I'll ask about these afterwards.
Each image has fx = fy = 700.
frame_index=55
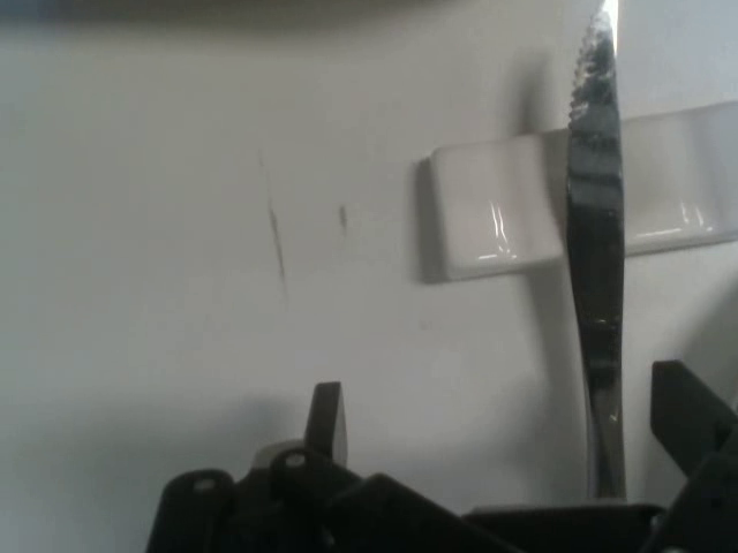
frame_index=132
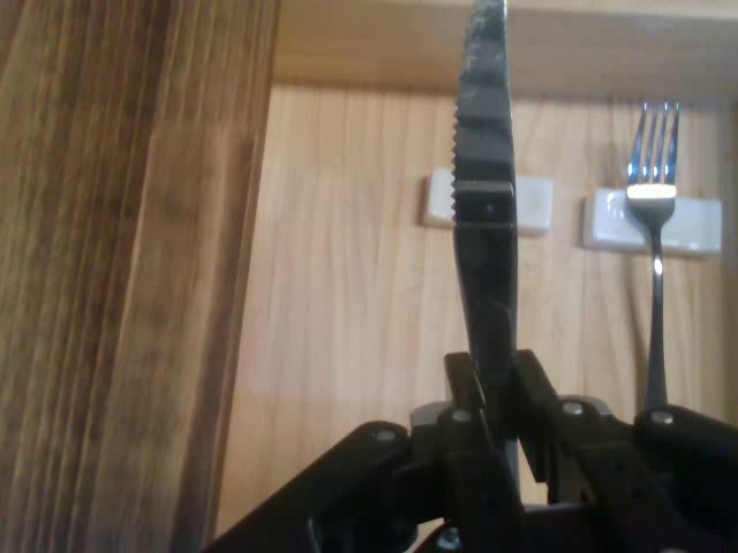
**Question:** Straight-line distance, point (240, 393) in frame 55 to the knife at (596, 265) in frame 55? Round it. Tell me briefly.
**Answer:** About 12 centimeters, straight-line.

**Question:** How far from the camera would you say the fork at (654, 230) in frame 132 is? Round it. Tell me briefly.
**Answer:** Somewhere near 40 centimeters.

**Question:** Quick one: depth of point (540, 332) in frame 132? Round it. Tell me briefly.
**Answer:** 41 centimeters or so.

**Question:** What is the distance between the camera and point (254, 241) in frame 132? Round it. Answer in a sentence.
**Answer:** It's roughly 43 centimeters from the lens.

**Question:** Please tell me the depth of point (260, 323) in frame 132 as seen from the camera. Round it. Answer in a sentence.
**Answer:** Point (260, 323) in frame 132 sits about 42 centimeters away.

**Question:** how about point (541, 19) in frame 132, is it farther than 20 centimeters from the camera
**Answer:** yes

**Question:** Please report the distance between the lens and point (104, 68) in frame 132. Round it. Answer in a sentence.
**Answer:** The depth is 33 centimeters.

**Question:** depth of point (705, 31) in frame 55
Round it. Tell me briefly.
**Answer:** Around 24 centimeters.

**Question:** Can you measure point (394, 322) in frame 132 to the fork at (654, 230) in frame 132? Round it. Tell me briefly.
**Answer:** Straight line: 16 centimeters.

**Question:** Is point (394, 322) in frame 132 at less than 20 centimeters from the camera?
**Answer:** no

